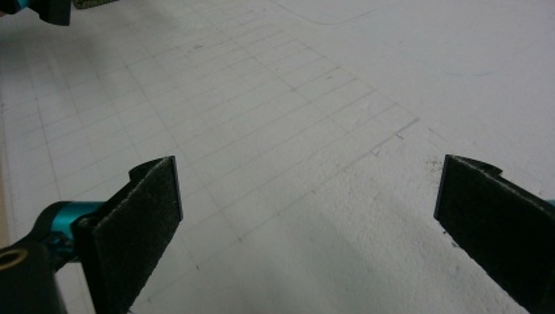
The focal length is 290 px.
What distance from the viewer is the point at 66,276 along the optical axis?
0.439 feet

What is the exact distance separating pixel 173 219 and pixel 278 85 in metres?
0.157

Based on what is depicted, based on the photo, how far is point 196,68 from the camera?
0.242 m

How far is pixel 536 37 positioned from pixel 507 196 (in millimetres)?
283

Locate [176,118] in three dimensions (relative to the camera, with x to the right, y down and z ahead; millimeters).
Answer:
(-72, -27, 203)

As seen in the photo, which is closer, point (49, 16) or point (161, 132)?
point (161, 132)

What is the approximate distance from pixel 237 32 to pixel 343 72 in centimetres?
11.9

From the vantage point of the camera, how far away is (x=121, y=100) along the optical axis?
21.9 cm

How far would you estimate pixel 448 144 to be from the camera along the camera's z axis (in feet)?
0.585

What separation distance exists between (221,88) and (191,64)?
4.6cm

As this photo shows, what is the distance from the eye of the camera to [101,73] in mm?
242

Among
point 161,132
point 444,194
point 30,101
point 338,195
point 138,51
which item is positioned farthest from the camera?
point 138,51

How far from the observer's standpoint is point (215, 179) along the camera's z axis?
167mm

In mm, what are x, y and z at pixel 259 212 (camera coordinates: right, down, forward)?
(-9, 30, 152)

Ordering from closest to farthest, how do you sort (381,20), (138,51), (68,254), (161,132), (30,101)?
(68,254), (161,132), (30,101), (138,51), (381,20)

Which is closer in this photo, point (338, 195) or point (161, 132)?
point (338, 195)

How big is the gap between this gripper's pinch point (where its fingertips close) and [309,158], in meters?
0.063

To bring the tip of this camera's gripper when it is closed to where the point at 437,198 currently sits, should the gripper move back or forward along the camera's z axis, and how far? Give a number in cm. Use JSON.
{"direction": "back", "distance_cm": 1.9}

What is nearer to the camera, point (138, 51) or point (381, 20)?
point (138, 51)

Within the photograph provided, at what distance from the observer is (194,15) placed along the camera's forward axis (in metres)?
0.309

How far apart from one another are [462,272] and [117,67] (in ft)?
0.941

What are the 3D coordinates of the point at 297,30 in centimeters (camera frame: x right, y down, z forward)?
(2.0, -12.3, 27.7)

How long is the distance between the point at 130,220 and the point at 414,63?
0.244m

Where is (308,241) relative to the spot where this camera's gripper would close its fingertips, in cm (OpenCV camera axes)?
(0.7, 3.5, 2.9)

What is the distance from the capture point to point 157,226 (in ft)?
0.261

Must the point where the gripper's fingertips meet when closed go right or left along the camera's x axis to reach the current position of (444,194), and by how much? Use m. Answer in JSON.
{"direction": "right", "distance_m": 0.045}

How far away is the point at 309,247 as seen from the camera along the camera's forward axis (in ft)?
0.456
